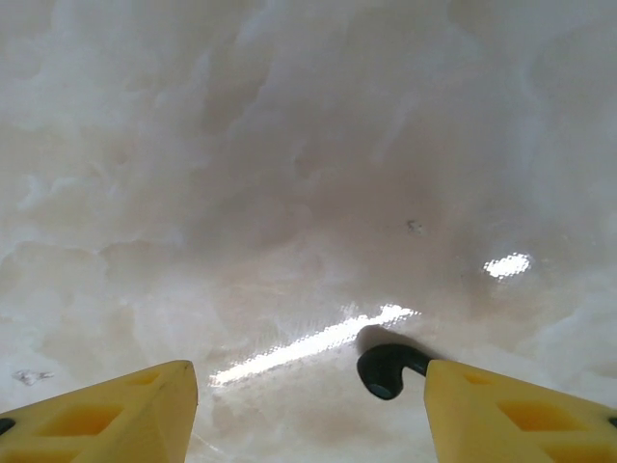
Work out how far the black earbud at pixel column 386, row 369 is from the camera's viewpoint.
The black earbud at pixel column 386, row 369 sits about 0.120 m away.

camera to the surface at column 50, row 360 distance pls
I'd say 0.141 m.

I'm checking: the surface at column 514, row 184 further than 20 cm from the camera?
No.

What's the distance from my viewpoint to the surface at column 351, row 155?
It's about 0.106 m away.

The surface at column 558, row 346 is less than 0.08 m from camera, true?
No.

